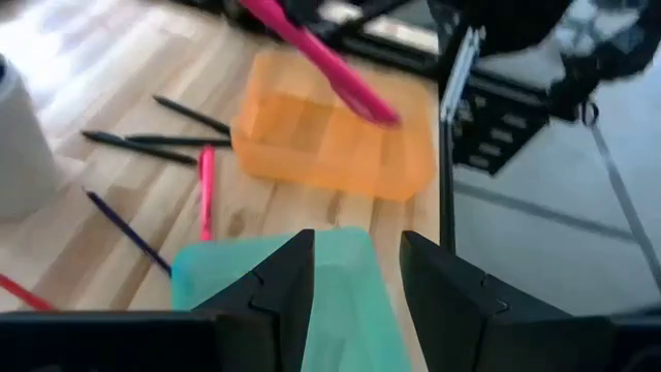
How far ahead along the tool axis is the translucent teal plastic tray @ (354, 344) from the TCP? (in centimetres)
17.1 centimetres.
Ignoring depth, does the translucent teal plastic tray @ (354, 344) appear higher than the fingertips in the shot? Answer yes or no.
No.
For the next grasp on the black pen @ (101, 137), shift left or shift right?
Left.
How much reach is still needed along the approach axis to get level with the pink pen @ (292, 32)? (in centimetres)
15.9 centimetres.
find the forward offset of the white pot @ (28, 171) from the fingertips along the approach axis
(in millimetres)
207 millimetres.
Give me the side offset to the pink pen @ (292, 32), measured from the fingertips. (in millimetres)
39 millimetres to the left.
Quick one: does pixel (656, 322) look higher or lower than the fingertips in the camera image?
Lower.
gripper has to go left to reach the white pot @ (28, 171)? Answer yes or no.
Yes.
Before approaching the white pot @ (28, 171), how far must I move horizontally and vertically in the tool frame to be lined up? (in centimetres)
30.3 centimetres to the left; 3.7 centimetres down.
